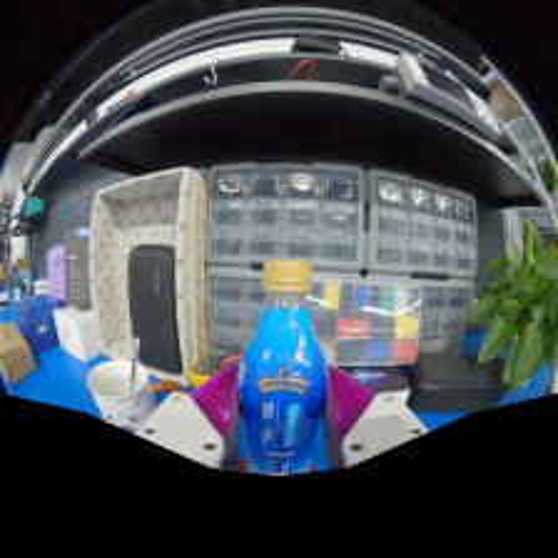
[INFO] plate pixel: No plate visible.
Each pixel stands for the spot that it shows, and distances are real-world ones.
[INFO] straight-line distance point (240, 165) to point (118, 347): 46 cm.
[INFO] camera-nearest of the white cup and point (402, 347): The white cup.
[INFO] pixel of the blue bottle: (282, 394)
